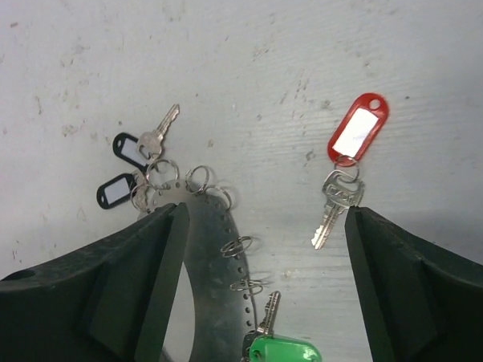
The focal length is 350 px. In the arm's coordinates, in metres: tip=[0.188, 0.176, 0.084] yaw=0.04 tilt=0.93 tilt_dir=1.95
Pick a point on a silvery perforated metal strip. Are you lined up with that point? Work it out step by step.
Silvery perforated metal strip: at (224, 307)
Where the gripper would land, going straight down: (320, 194)
Offset right in the image: about -0.071 m
Offset up in the image: about -0.084 m
Image right, in the arm's axes = (cos(yaw), sin(yaw)) = (cos(0.04), sin(0.04)) = (0.999, 0.040)
Image up, in the arm's axes = (-sin(yaw), cos(yaw)) = (-0.040, 0.999)
Move = offset right * image right + offset up * image up = -0.071 * (0.999, 0.040) + (-0.084) * (-0.040, 0.999) = (-0.068, -0.087) m
New position = tip + move = (0.188, 0.176) + (-0.068, -0.087) = (0.120, 0.089) m
Distance to move = sqrt((-0.068)^2 + (-0.087)^2) = 0.110 m
Lined up (within 0.02 m)? 0.110 >= 0.02, so no
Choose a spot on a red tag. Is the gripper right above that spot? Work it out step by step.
Red tag: at (366, 117)
Where the gripper would land, going straight down: (320, 194)
Offset right in the image: about 0.029 m
Offset up in the image: about 0.049 m
Image right, in the arm's axes = (cos(yaw), sin(yaw)) = (cos(0.04), sin(0.04)) = (0.999, 0.040)
Image up, in the arm's axes = (-sin(yaw), cos(yaw)) = (-0.040, 0.999)
Move = offset right * image right + offset up * image up = 0.029 * (0.999, 0.040) + 0.049 * (-0.040, 0.999) = (0.027, 0.050) m
New position = tip + move = (0.188, 0.176) + (0.027, 0.050) = (0.215, 0.226) m
Distance to move = sqrt(0.027^2 + 0.050^2) = 0.057 m
Lined up (within 0.02 m)? 0.057 >= 0.02, so no
